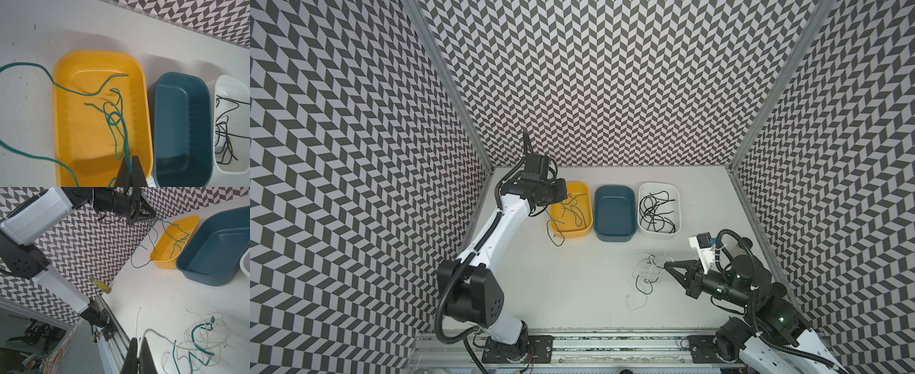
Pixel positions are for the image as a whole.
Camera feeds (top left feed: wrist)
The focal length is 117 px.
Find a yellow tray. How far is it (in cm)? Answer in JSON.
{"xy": [85, 144], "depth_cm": 25.1}
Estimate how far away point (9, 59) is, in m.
0.227
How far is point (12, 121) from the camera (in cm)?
21.5
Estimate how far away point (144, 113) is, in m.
0.255
